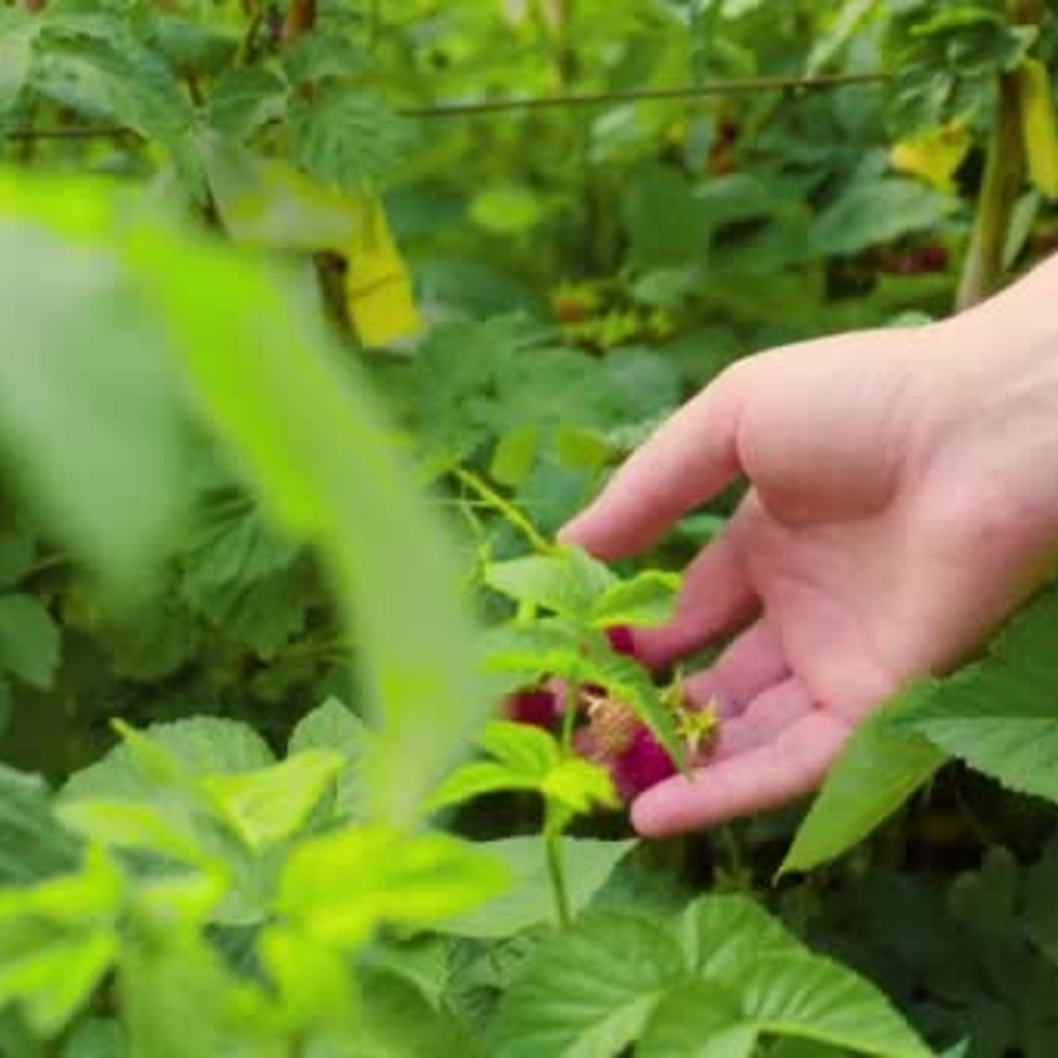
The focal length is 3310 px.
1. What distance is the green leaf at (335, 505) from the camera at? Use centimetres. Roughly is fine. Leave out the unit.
63
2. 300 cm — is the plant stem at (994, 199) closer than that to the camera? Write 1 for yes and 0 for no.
1
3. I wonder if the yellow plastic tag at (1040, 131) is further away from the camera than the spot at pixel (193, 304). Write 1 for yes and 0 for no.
1
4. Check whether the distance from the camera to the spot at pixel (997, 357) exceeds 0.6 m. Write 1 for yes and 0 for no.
1
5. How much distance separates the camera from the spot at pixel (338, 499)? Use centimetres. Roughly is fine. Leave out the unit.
63
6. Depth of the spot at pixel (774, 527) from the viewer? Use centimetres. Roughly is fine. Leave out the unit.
118
